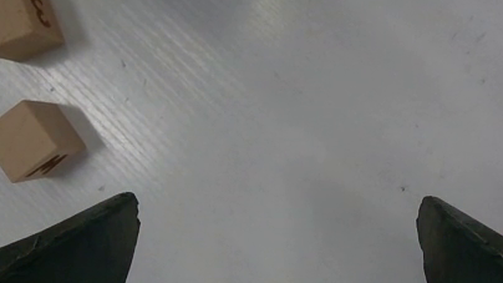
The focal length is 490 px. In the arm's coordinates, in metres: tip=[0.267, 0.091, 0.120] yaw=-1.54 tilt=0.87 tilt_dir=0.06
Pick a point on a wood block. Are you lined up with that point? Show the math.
Wood block: at (32, 136)
Where the gripper would land if lowered straight down: (293, 178)
Gap right in the image ≈ -0.124 m
Gap up in the image ≈ 0.022 m
Image right, in the arm's axes = (cos(yaw), sin(yaw)) = (cos(-1.54), sin(-1.54)) = (0.031, -1.000)
Image up, in the arm's axes = (-sin(yaw), cos(yaw)) = (1.000, 0.031)
Move = gap right × image right + gap up × image up = -0.124 × (0.031, -1.000) + 0.022 × (1.000, 0.031) = (0.018, 0.125) m
New position = tip + move = (0.267, 0.091) + (0.018, 0.125) = (0.285, 0.216) m
Length of the move = √(0.018² + 0.125²) = 0.126 m
Lined up (within 0.02 m)? 0.126 ≥ 0.02, so no
